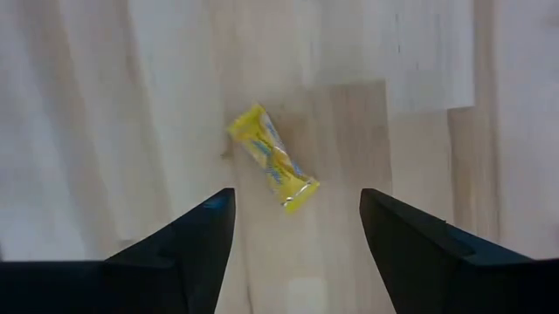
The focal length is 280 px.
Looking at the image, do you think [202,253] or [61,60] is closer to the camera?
[202,253]

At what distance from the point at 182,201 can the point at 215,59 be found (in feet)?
0.29

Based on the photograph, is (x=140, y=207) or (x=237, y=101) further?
(x=140, y=207)

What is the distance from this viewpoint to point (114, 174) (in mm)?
179

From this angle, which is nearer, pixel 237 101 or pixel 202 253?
pixel 202 253

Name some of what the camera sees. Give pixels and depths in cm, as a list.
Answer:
- yellow candy [272,160]: 15.2 cm

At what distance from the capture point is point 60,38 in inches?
6.51

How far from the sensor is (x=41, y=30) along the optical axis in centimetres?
16.6

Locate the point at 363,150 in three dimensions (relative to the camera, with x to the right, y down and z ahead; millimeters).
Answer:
(47, -4, 155)

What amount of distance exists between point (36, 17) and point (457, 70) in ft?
0.78

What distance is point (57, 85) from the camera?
172 mm

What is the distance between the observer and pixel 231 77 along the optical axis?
0.515 ft

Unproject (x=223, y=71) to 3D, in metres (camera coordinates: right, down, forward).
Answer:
(-0.031, -0.048, 0.157)

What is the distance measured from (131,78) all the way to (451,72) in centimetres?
17.5

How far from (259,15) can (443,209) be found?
145 mm

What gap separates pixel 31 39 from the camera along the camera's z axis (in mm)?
168

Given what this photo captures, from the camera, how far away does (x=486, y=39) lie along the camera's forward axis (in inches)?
5.39

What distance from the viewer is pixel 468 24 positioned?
0.448ft
